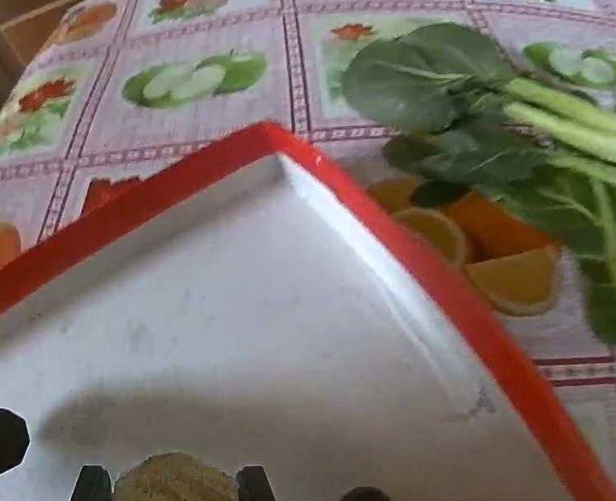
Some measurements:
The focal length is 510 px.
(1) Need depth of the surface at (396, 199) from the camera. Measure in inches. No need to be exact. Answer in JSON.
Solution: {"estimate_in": 8}
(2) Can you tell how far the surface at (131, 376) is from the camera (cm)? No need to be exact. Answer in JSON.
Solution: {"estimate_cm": 17}
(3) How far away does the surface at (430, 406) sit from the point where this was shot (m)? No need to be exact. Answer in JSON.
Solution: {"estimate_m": 0.16}
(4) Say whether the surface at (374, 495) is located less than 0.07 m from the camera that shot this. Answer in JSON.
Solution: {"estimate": false}
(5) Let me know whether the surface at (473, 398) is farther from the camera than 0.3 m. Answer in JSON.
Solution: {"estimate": false}
